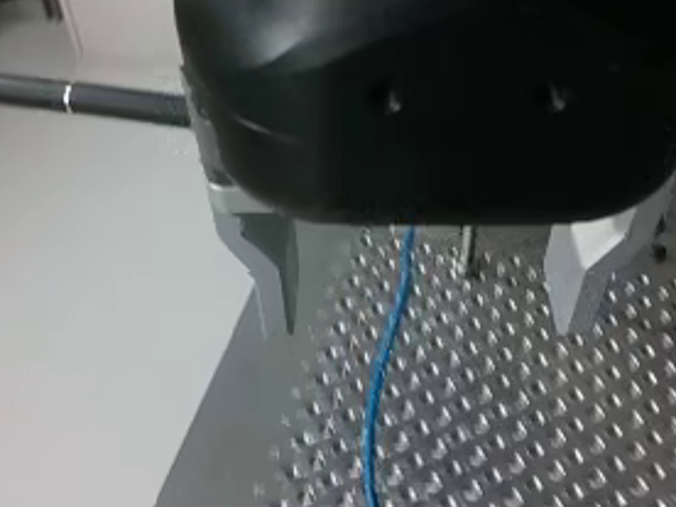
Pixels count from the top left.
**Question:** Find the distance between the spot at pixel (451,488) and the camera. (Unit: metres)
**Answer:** 0.368 m

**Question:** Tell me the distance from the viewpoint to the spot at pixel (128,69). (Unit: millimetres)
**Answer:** 2078 mm

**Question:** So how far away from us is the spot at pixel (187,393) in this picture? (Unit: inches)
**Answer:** 52.6 in

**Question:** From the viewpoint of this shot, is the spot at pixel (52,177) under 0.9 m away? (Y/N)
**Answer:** N

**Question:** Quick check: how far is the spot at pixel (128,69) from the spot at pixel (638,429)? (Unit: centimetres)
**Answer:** 193.4 cm

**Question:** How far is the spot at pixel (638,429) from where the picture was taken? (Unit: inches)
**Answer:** 15.3 in

